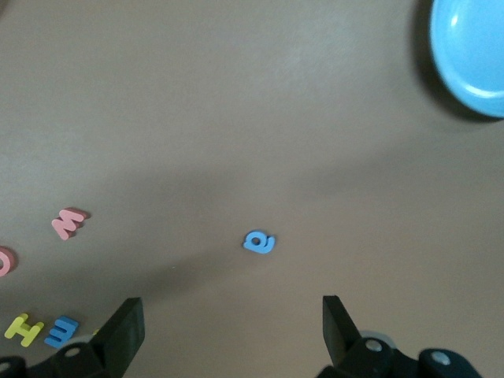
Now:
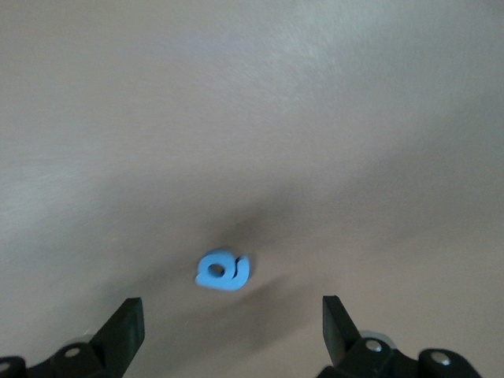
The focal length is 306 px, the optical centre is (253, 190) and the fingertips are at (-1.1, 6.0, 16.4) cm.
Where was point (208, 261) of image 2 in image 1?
[252, 235]
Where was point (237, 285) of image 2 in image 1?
[266, 251]
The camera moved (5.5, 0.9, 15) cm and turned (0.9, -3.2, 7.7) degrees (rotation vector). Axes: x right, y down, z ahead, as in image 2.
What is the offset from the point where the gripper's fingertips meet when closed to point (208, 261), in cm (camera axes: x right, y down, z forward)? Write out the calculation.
Same point in image 1: (252, 235)
Lens distortion: small
Without the rotation = (252, 235) rotated by (-0.9, 3.2, -7.7) degrees = (275, 239)
Disparity in x = 275 − 208 = 67 px
Pixels from centre = 275 − 253 = 22 px
Depth = (focal length × move right − pixels from centre × move ahead) ÷ disparity = (306 × 5.5 − 22 × 15) ÷ 67 = (1683 − 330) ÷ 67 = 1353 ÷ 67 = 20.2 cm
Right of the camera = (x − centre x) × depth ÷ focal length = (208 − 253) × 20.2 ÷ 306 = -3.0 cm
Down from the camera = (y − centre y) × depth ÷ focal length = (261 − 190) × 20.2 ÷ 306 = 4.7 cm
Offset = (right, down, depth) − fingertips = (-3.0, 4.7, 20.2) − (-1.1, 6.0, 16.4) = (-1.9, -1.3, 3.8) cm
Would the fingertips close on that exact spot? no
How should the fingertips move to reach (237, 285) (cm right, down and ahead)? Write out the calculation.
Same point in image 1: (266, 251)
Lens distortion: small
Without the rotation = (266, 251) rotated by (-0.9, 3.2, -7.7) degrees = (292, 253)
Disparity in x = 292 − 237 = 55 px
Pixels from centre = 292 − 253 = 39 px
Depth = (focal length × move right − pixels from centre × move ahead) ÷ disparity = (306 × 5.5 − 39 × 15) ÷ 55 = (1683 − 585) ÷ 55 = 1098 ÷ 55 = 20.0 cm
Right of the camera = (x − centre x) × depth ÷ focal length = (237 − 253) × 20.0 ÷ 306 = -1.0 cm
Down from the camera = (y − centre y) × depth ÷ focal length = (285 − 190) × 20.0 ÷ 306 = 6.2 cm
Offset = (right, down, depth) − fingertips = (-1.0, 6.2, 20.0) − (-1.1, 6.0, 16.4) = (0.1, 0.2, 3.6) cm
Would the fingertips close on that exact spot? no
